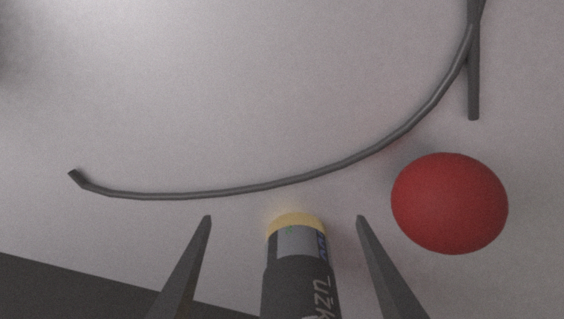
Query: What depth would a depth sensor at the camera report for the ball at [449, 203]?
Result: Approximately 6.4 inches.
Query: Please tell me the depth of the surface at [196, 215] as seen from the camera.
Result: Approximately 9.6 inches.
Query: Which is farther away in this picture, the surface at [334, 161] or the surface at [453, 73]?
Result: The surface at [334, 161].
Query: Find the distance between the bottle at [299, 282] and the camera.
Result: Approximately 7.2 inches.
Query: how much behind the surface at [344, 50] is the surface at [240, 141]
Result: Approximately 1.3 inches.
